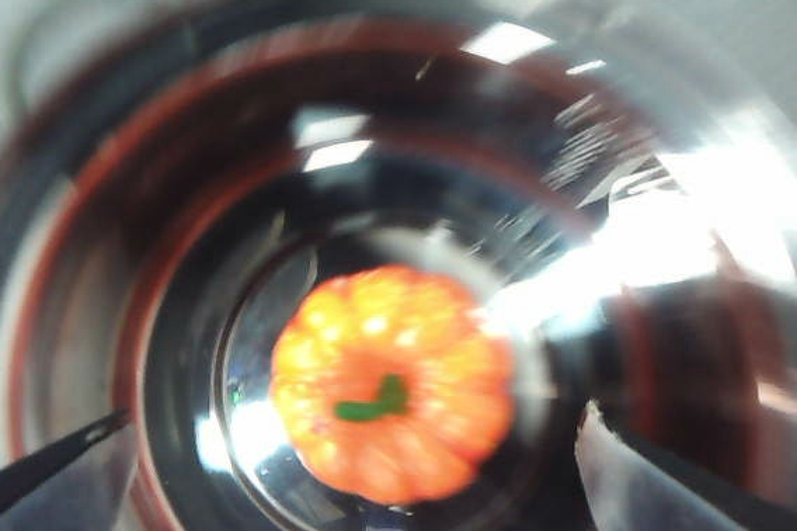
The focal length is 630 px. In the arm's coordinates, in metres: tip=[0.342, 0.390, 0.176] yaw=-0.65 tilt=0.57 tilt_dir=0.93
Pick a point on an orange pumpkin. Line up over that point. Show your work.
Orange pumpkin: pixel (390, 385)
Going straight down, the gripper lands at: (358, 427)
Offset right in the image ≈ 0.010 m
Offset up in the image ≈ 0.012 m
Image right, in the arm's axes = (cos(yaw), sin(yaw)) = (cos(-0.65), sin(-0.65)) = (0.796, -0.605)
Image up, in the arm's axes = (-sin(yaw), cos(yaw)) = (0.605, 0.796)
Move = offset right * image right + offset up * image up = 0.010 * (0.796, -0.605) + 0.012 * (0.605, 0.796) = (0.015, 0.004) m
Target = tip + move = (0.342, 0.390) + (0.015, 0.004) = (0.357, 0.394) m
Distance to move = sqrt(0.015^2 + 0.004^2) = 0.016 m
Lined up before moving (within 0.02 m)? 0.016 < 0.02, so yes
